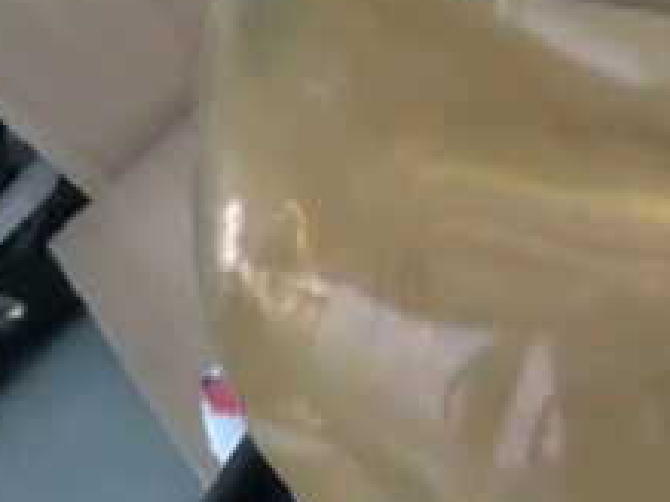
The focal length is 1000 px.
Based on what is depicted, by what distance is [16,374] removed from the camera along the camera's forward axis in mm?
1974

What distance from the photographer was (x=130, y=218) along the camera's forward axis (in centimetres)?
75.5

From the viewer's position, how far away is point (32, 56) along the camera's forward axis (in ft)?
2.497

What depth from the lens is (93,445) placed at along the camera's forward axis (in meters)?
1.754

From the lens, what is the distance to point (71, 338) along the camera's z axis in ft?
6.452

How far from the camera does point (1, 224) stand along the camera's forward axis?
6.291ft

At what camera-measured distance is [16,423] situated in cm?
188.8

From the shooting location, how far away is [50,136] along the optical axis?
791 millimetres

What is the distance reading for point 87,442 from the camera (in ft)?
5.798
